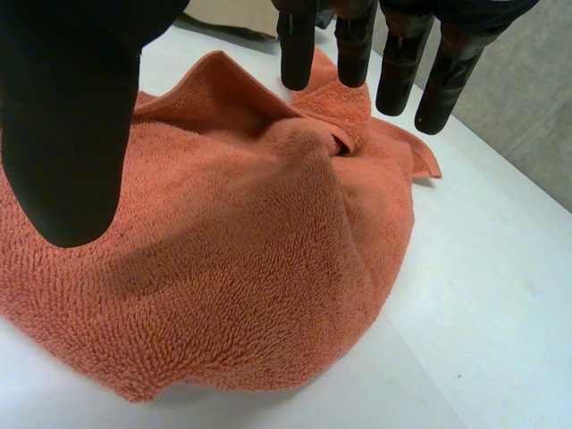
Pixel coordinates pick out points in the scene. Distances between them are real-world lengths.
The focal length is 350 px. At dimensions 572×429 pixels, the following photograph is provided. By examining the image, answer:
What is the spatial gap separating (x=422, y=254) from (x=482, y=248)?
95 mm

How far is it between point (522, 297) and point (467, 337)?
109mm

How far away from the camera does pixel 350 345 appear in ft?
0.62

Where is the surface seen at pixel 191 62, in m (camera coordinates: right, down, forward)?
(-0.097, -0.159, 0.372)

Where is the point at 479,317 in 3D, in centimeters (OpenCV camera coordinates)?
(15.0, 8.1, 26.7)

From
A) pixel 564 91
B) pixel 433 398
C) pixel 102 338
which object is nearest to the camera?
pixel 102 338

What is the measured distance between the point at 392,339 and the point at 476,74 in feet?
2.12

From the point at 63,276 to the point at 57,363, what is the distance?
0.114 feet

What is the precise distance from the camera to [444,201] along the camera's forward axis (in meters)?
0.39

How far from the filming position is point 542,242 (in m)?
0.43

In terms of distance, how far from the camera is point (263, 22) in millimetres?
456

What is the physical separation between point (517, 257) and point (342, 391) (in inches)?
11.43

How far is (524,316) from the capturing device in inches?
11.49

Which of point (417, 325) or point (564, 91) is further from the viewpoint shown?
point (564, 91)

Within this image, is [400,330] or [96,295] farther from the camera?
[400,330]

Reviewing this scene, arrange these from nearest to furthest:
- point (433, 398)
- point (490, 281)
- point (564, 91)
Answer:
point (433, 398) < point (490, 281) < point (564, 91)

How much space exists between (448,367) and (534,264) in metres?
0.23

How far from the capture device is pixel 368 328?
0.703 ft

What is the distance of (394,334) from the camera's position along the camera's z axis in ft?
0.72

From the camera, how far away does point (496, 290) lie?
30.3 centimetres

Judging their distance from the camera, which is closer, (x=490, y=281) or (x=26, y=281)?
(x=26, y=281)

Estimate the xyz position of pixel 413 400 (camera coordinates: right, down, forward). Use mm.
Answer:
(71, 104, 191)

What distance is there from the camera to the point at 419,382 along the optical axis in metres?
0.20
